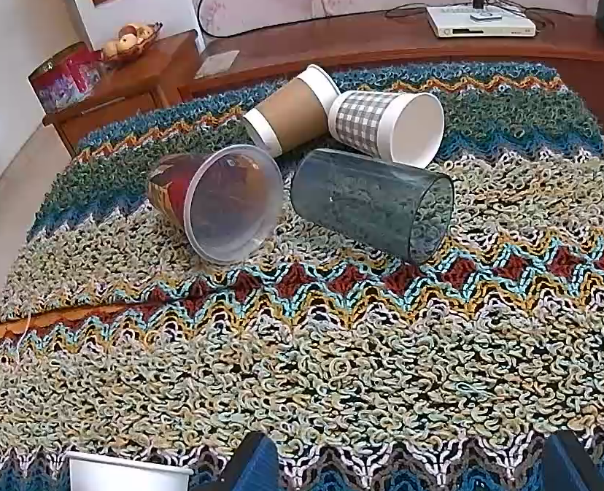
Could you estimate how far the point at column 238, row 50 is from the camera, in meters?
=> Approximately 1.510 m.
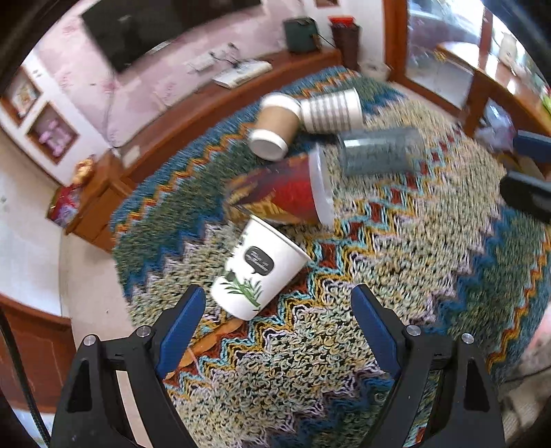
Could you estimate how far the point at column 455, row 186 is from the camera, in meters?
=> Approximately 0.222 m.
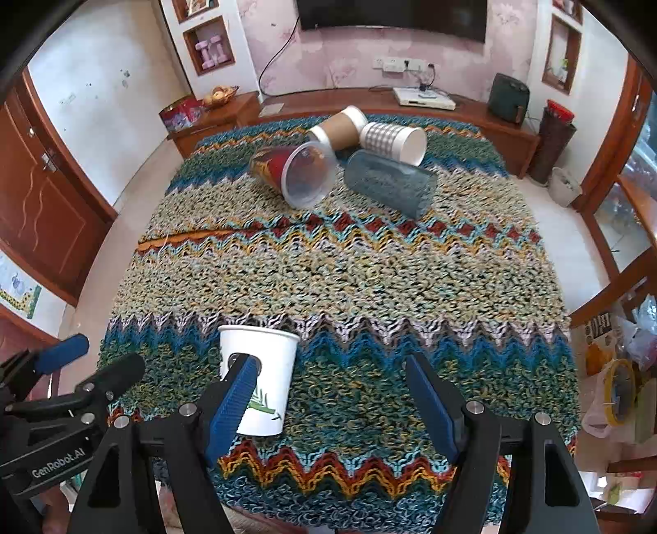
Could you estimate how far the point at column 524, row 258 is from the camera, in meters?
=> Approximately 0.258 m.
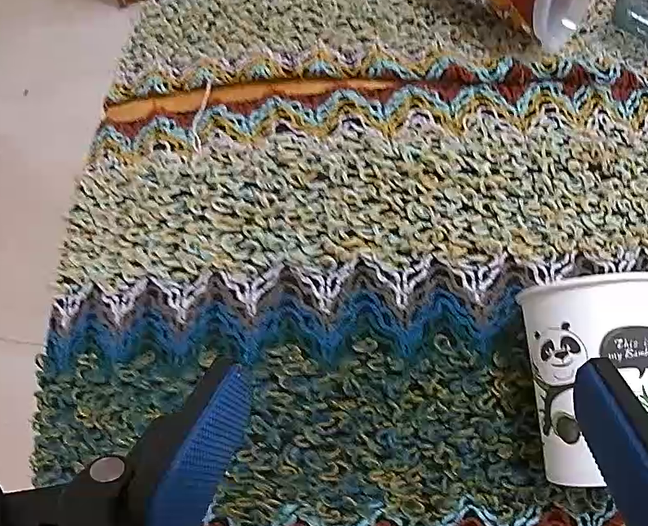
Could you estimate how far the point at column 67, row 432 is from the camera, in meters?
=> Approximately 0.254 m.
